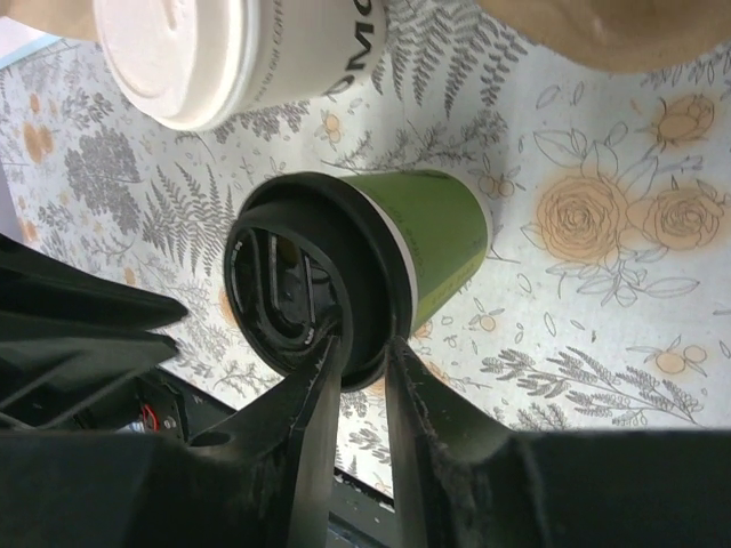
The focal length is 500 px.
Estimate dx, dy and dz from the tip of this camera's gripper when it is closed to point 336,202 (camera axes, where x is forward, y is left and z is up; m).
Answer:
(0.022, 0.009, 0.045)

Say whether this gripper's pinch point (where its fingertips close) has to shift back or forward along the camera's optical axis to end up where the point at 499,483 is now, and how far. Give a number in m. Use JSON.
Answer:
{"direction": "back", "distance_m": 0.115}

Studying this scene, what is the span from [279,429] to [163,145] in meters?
0.40

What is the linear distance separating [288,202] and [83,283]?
0.11 m

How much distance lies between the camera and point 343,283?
0.16m

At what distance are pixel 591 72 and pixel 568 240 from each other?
0.07 metres

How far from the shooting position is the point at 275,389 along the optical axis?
0.10 m

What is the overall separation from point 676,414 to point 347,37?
0.775ft

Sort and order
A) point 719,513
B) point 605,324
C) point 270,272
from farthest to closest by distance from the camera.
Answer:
point 605,324, point 270,272, point 719,513

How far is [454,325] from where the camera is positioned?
292 mm

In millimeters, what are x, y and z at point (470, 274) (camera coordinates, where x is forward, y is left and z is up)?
(239, -50, 0)

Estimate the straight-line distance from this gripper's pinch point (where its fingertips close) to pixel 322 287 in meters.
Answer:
0.03

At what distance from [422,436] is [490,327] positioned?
0.21 metres

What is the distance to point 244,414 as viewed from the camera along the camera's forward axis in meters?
0.09

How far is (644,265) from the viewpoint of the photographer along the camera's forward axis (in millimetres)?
220

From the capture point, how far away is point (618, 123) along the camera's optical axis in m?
0.21

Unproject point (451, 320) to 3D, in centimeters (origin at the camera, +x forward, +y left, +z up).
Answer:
(29.1, -5.1, -2.7)

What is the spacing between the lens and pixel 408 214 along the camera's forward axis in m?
0.19

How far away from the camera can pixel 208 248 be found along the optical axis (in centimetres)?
42.1

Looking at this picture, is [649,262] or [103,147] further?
[103,147]

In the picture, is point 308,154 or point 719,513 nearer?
point 719,513

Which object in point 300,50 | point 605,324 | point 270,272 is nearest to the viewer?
point 270,272

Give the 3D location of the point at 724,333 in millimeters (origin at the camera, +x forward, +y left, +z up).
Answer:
(209, -153, -26)

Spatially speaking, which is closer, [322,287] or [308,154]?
[322,287]

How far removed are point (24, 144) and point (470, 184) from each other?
58.5 centimetres

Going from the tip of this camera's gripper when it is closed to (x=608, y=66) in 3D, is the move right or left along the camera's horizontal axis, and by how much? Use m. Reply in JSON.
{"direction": "right", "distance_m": 0.078}

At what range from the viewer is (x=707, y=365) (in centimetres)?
21.6
